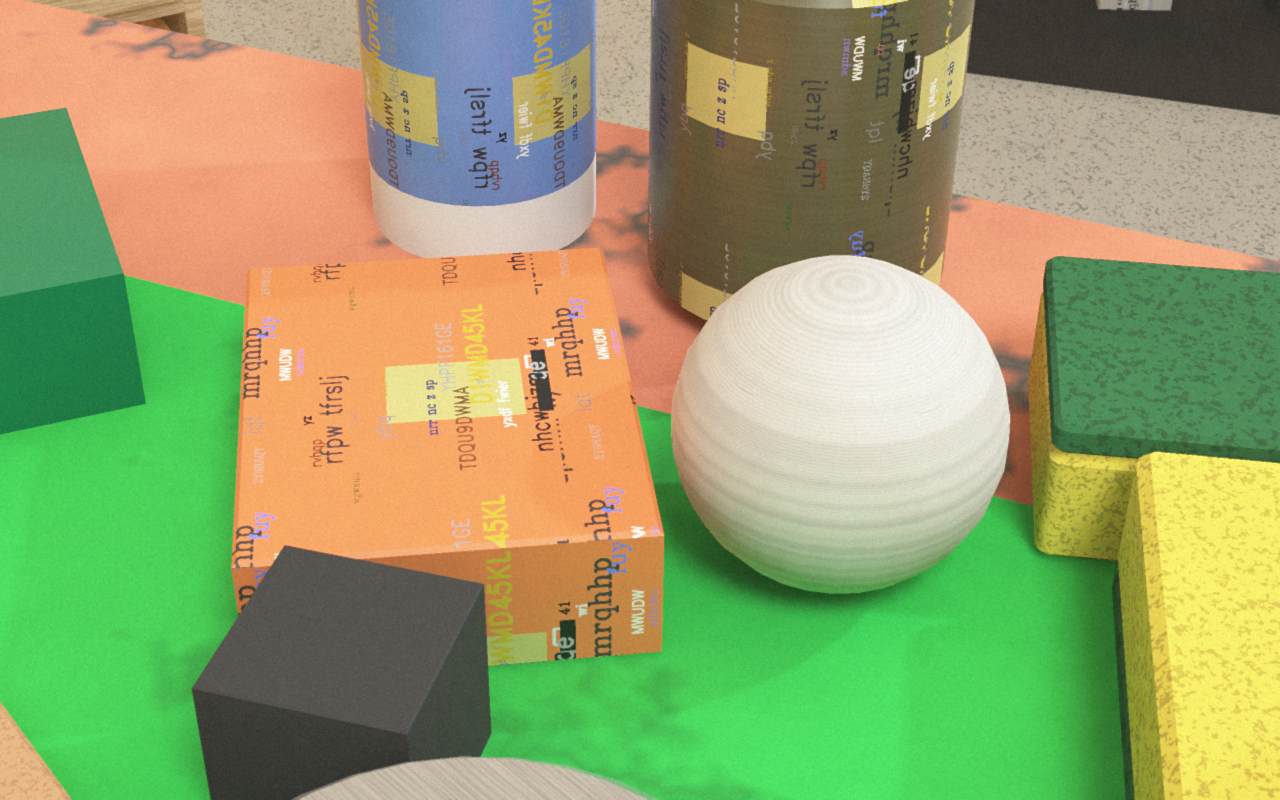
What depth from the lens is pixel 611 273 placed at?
0.433 m

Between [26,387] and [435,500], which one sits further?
[26,387]

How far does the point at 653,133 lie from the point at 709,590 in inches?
4.03

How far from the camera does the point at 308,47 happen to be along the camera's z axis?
2.118 meters

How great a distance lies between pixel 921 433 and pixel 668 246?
10.8 centimetres

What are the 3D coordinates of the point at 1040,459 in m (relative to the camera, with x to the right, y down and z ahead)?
(0.071, 0.011, 0.358)

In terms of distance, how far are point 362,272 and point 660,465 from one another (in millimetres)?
67

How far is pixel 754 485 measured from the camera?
1.044 ft

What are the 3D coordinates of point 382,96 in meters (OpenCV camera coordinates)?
(-0.054, -0.063, 0.420)

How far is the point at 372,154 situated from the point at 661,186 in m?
0.071

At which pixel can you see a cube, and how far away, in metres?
(342, 676), 0.285 metres

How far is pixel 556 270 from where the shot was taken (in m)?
0.381

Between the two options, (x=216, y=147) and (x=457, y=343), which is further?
(x=216, y=147)

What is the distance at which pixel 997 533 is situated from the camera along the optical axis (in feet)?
1.186

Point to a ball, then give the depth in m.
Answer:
(840, 424), 0.312 m

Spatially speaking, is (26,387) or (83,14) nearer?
(26,387)

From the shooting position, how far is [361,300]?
372 mm

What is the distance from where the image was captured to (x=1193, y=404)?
1.126 ft

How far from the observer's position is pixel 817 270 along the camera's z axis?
1.075 ft
